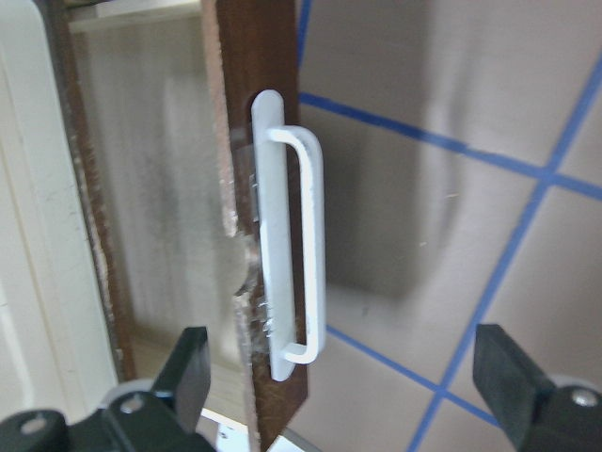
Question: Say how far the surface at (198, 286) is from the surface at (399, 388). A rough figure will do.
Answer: About 24 cm

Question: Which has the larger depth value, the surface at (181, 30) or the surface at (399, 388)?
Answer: The surface at (399, 388)

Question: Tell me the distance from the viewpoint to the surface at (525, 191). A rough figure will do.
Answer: About 34 cm

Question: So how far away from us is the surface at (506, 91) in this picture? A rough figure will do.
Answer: About 33 cm

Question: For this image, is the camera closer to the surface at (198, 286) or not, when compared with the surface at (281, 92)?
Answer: No

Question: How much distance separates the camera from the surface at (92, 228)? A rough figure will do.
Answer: About 30 cm

